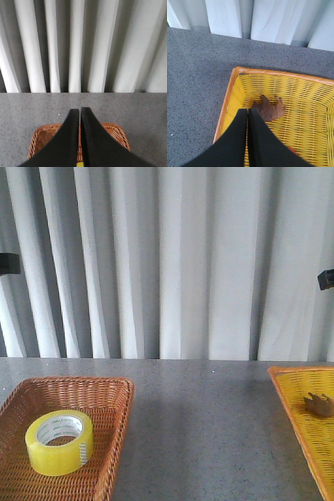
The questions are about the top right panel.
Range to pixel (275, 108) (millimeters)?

About 412 mm

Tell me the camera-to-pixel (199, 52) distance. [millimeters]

About 505 mm

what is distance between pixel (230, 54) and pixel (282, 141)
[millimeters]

About 278 mm

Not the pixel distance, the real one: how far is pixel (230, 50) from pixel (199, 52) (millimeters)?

About 93 mm

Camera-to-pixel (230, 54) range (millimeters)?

About 508 mm

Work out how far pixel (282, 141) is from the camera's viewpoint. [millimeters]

About 398 mm

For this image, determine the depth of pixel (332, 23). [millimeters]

About 437 mm

